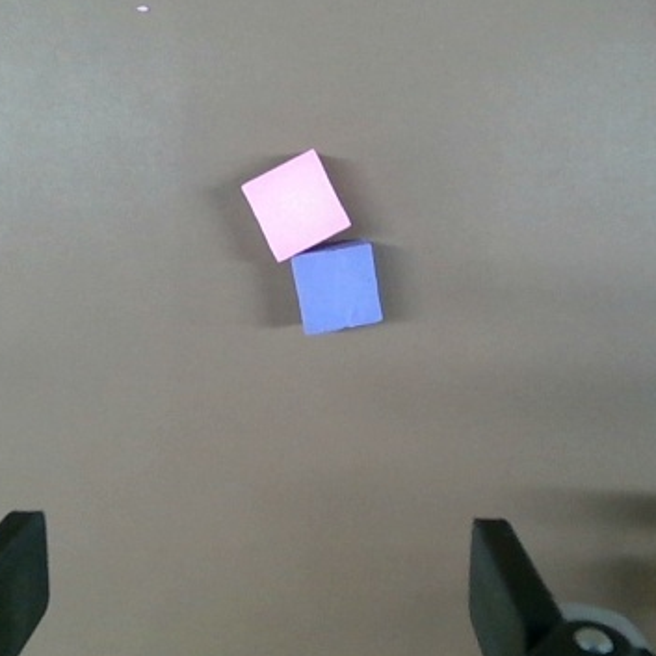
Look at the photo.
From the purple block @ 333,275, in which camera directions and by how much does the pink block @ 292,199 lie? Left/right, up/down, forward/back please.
Left by 3.0 centimetres; up by 5.5 centimetres; back by 0.8 centimetres
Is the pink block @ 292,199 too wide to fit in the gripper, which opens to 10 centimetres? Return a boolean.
False
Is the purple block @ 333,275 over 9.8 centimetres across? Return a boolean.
False
